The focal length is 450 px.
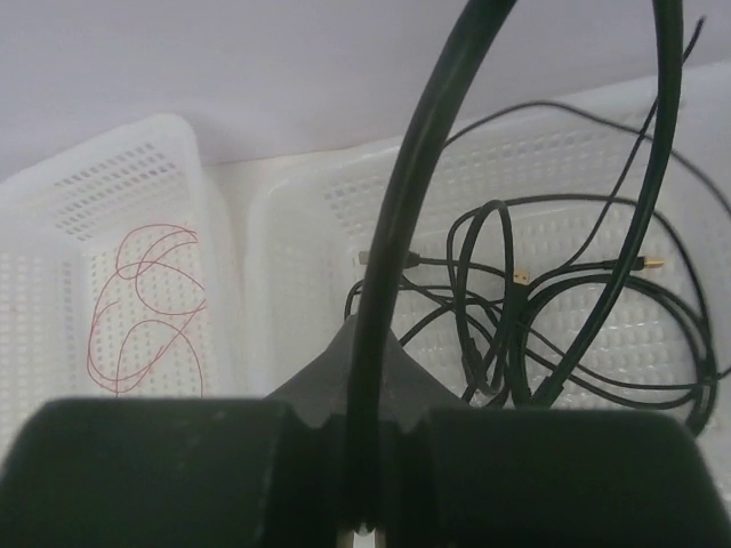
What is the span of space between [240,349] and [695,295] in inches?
12.96

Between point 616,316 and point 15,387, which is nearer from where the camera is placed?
point 616,316

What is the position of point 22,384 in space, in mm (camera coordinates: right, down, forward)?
(-325, 98, 416)

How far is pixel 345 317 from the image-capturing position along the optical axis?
15.31 inches

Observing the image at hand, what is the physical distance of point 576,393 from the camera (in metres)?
0.33

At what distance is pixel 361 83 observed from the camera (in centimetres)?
33.3

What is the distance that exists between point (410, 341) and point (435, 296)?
44 millimetres

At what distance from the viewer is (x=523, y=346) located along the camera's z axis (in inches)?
13.23

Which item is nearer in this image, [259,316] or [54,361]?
[259,316]

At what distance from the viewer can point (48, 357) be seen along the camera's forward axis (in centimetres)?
44.2

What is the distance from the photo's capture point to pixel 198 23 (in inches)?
11.03

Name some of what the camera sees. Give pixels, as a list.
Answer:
- black cable (394, 228)

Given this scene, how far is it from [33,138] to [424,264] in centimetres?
39.2

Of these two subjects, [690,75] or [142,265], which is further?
[142,265]

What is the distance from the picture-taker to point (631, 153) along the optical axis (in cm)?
32.1

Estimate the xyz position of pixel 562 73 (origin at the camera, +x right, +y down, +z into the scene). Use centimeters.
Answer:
(14.0, -14.8, 31.7)

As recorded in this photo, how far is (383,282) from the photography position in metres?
0.08

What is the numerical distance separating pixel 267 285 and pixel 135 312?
0.23 m
